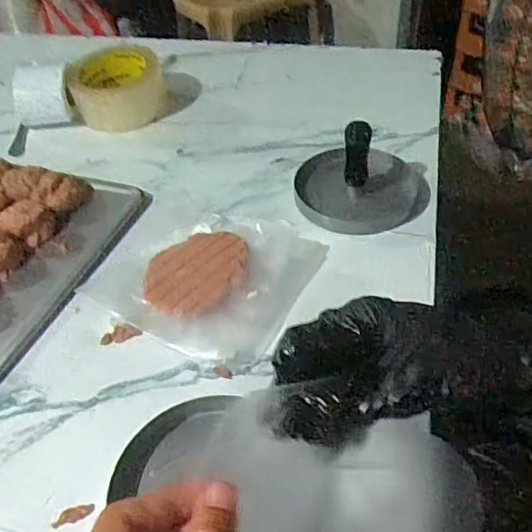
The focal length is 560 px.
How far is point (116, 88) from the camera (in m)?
0.61
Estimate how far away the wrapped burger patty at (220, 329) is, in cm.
45.1
